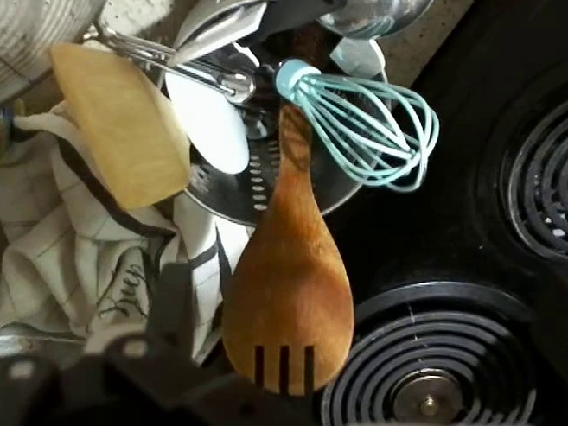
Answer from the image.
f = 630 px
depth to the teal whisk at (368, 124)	0.296 metres
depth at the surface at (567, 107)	0.464 metres
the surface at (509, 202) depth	0.489 metres
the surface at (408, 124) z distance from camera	0.298 metres
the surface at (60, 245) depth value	0.473 metres
